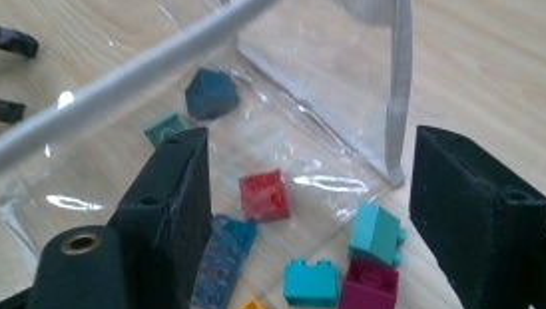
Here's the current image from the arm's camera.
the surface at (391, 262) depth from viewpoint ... 0.280 m
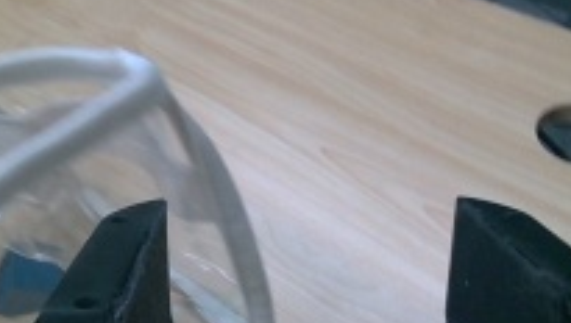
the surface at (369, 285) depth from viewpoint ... 0.328 m
